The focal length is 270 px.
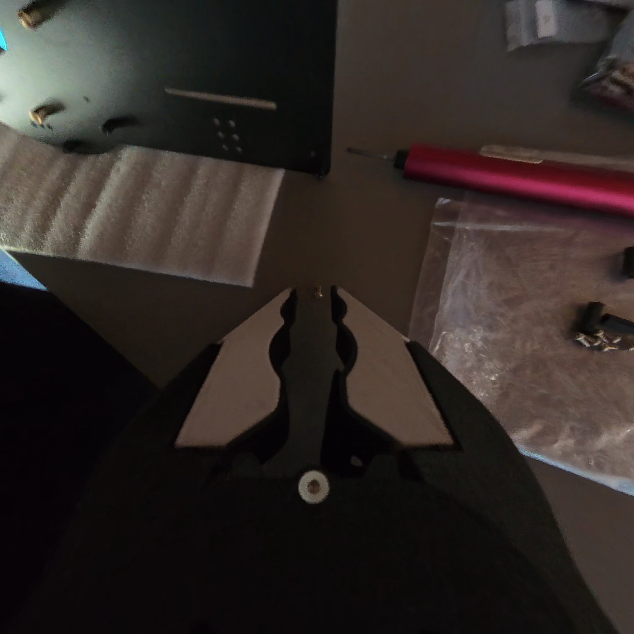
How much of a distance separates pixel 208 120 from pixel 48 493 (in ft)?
0.766

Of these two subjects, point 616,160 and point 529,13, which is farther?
point 529,13

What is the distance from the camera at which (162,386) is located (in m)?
0.159

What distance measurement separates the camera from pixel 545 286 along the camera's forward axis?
0.461ft

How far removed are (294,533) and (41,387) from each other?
203 millimetres

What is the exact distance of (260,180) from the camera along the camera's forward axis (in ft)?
0.594

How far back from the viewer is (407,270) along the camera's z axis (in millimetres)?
154

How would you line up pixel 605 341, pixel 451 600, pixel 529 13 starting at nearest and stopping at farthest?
pixel 451 600
pixel 605 341
pixel 529 13

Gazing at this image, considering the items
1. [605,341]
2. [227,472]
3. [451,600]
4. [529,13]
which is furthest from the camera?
[529,13]

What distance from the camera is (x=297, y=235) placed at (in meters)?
0.170

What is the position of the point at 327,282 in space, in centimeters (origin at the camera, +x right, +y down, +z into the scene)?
(0.6, -2.1, 16.0)

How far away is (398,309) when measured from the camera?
0.150 m

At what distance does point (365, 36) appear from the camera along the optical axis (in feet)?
0.660

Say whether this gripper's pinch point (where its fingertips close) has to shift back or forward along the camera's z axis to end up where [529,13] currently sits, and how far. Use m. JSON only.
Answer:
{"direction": "forward", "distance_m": 0.029}

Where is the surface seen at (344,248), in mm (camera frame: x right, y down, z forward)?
(17, -42, 163)

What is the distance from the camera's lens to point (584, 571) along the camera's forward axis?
0.369 ft

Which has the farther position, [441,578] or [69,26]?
[69,26]

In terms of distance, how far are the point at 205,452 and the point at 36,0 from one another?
22.6 cm

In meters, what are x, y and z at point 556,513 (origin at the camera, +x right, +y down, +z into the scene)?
(0.107, 0.087, 0.118)

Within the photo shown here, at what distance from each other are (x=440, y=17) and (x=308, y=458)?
1.030 ft

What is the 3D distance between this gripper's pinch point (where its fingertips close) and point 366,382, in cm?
8.3

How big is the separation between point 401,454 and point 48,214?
28.2cm

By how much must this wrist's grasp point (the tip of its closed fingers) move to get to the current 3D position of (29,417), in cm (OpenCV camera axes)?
(-16.7, 7.4, 0.3)

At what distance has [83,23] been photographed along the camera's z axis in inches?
5.25

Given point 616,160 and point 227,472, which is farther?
point 616,160

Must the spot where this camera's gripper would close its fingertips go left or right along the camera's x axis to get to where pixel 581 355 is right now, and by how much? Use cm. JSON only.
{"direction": "right", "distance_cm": 13.1}

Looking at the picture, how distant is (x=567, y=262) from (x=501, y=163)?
6.3cm
